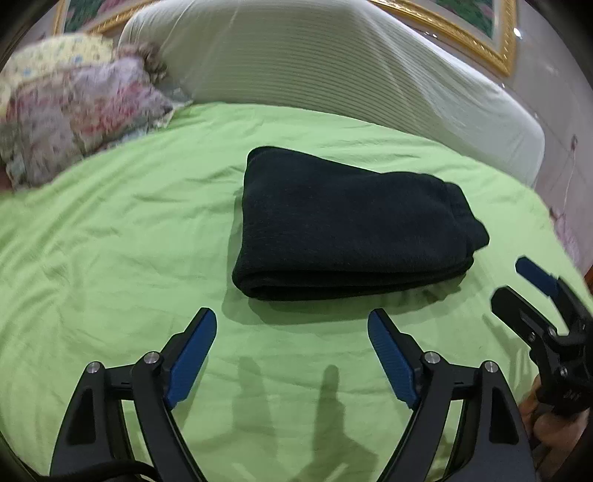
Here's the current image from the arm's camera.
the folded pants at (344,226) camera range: 0.16 m
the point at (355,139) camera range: 0.39 m
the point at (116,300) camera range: 0.14 m
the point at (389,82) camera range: 0.38 m
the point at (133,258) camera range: 0.17 m
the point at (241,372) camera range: 0.13 m
